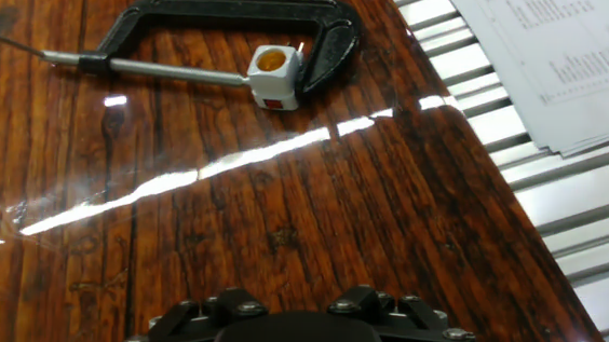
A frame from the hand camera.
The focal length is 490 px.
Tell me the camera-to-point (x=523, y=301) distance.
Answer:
About 33.9cm.
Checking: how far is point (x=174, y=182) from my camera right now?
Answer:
About 45.4cm.
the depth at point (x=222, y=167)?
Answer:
About 45.1cm.
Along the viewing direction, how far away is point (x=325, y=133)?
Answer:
About 44.7cm.
